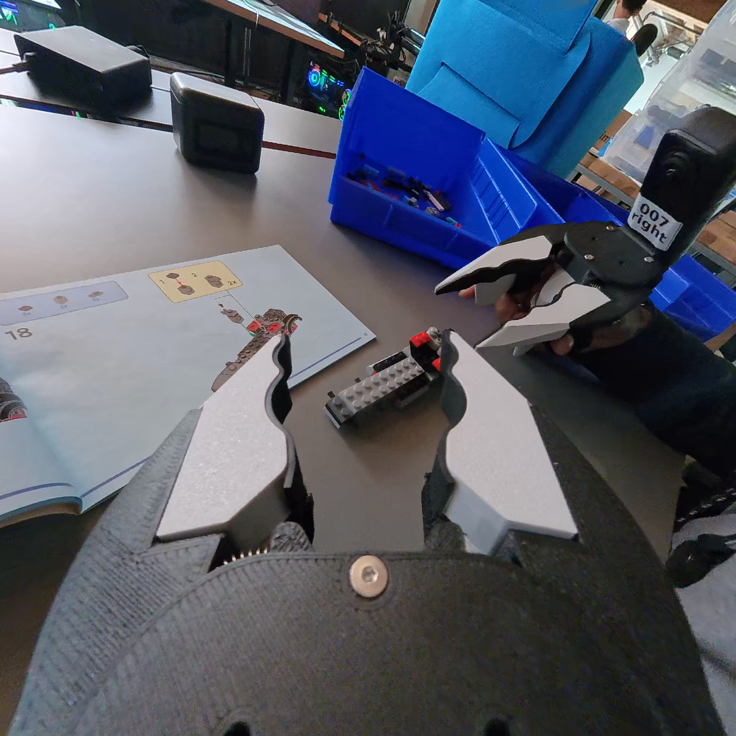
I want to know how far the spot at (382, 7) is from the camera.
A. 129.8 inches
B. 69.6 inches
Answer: A.
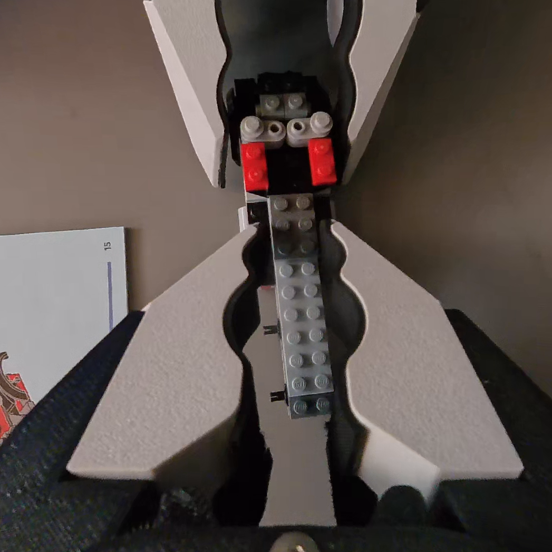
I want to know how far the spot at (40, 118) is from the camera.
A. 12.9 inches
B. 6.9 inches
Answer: B.
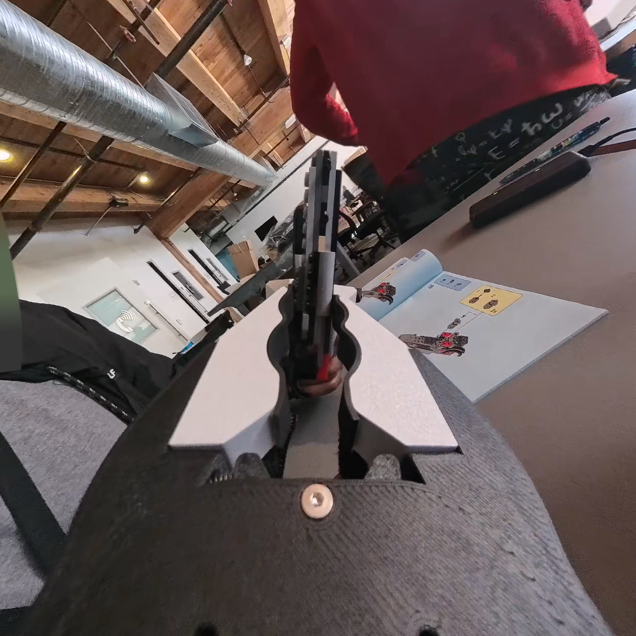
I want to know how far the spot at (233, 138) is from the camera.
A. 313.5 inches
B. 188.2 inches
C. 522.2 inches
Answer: B.
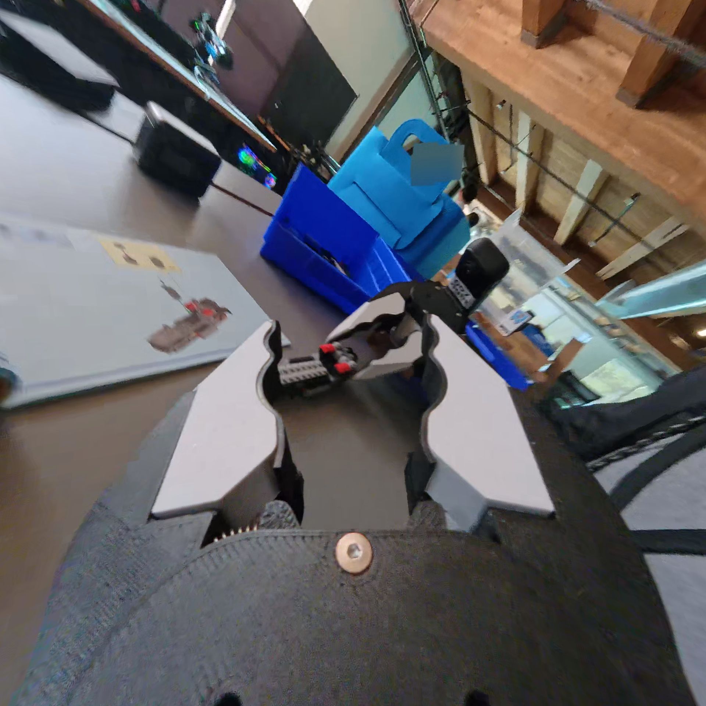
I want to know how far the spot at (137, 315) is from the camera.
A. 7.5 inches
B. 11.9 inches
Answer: A.
